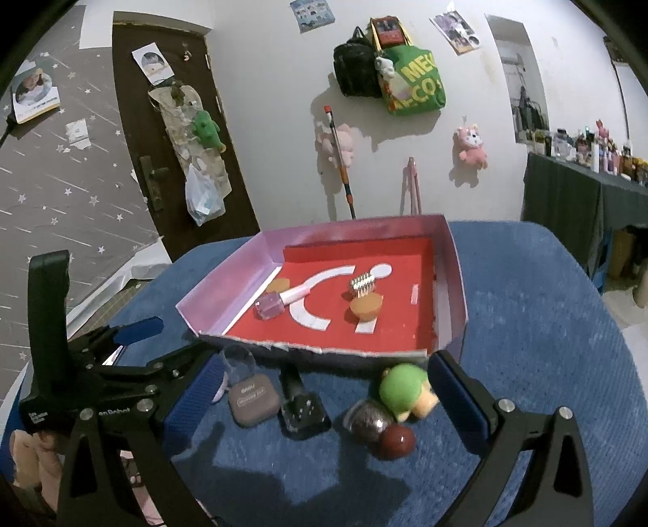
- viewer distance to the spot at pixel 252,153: 55.4 in
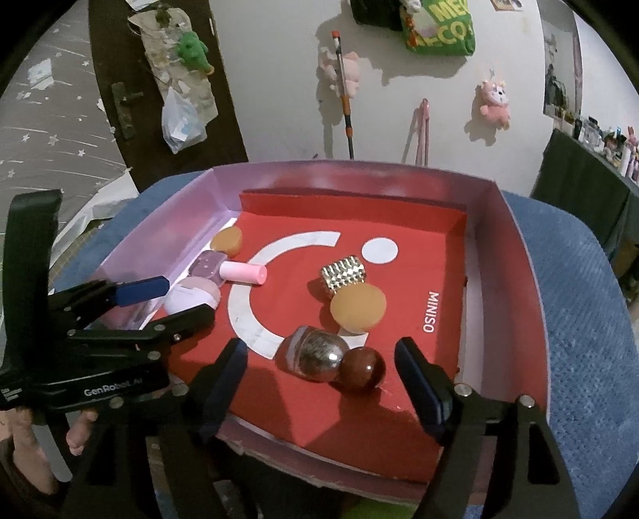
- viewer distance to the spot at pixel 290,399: 5.5 in
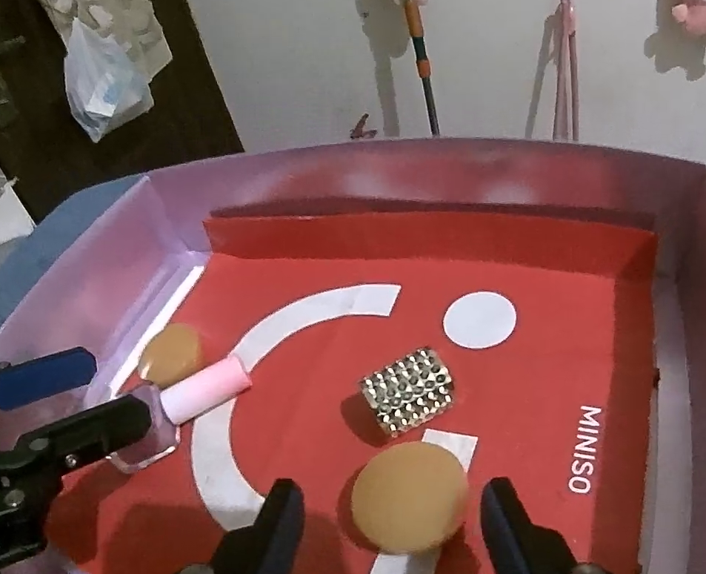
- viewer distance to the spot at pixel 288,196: 9.7 in
